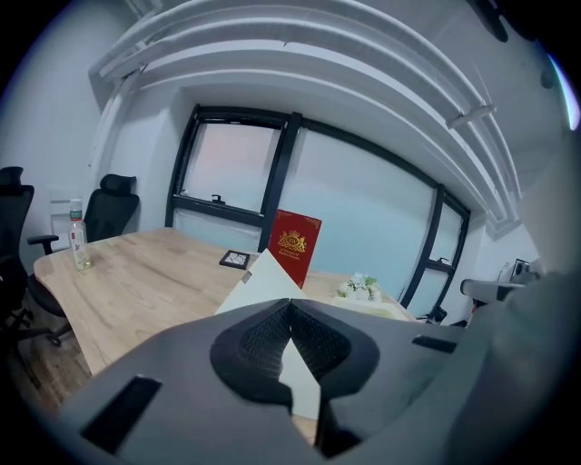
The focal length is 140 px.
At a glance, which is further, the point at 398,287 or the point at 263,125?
the point at 398,287

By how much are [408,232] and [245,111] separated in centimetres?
186.1

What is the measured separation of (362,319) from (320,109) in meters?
1.19

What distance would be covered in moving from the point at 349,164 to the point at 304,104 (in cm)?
58.3

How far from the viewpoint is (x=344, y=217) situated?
1101mm

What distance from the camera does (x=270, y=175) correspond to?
962 millimetres

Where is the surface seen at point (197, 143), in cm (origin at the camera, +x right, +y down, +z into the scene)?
(-80.6, -78.4, 95.4)

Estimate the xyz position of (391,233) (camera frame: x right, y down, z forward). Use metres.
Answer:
(0.975, 0.010, 1.132)

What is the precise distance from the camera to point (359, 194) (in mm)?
1072

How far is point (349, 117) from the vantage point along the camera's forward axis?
775 mm

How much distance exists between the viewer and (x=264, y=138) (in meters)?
0.96

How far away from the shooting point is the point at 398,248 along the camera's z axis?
1.16m

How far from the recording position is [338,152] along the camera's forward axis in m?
1.01

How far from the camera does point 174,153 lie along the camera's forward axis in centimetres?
85.9

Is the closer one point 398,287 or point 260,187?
point 260,187

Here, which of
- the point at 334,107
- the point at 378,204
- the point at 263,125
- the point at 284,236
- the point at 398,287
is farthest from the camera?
the point at 398,287

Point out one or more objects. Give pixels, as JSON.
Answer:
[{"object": "folder", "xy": [268, 278]}]

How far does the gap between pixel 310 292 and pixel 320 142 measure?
1113mm
